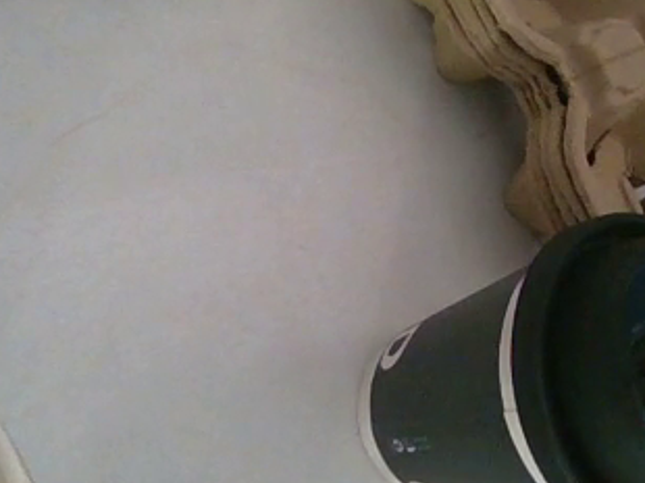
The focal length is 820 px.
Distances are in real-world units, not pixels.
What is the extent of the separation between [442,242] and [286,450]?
10.7 cm

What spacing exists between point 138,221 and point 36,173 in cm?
3.4

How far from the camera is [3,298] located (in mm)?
247

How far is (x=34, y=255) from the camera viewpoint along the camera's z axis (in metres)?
0.26

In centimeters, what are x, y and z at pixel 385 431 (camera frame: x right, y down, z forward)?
(2.1, 6.3, 26.8)

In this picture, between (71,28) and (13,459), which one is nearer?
(13,459)

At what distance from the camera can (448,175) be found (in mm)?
339

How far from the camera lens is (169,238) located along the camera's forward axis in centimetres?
27.6

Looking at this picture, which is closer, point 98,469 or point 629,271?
point 629,271

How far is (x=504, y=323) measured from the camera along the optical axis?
0.664 feet

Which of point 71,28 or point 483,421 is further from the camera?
point 71,28

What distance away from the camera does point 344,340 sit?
29.5cm

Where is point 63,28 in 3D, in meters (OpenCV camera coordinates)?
(-0.086, -0.071, 0.280)

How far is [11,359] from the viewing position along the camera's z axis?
0.797ft

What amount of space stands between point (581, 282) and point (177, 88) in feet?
0.53

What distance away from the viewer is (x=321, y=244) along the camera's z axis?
302 millimetres

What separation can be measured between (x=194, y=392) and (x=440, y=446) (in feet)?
0.27

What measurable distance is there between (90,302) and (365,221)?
10.8 centimetres

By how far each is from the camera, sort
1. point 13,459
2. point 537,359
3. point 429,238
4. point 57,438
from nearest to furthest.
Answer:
point 13,459, point 537,359, point 57,438, point 429,238

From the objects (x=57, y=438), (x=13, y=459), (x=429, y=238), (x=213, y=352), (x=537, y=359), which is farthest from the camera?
(x=429, y=238)

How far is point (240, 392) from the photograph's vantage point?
27.2 cm

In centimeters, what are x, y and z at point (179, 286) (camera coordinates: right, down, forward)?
(-4.7, 1.5, 27.3)

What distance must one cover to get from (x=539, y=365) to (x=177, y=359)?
124mm
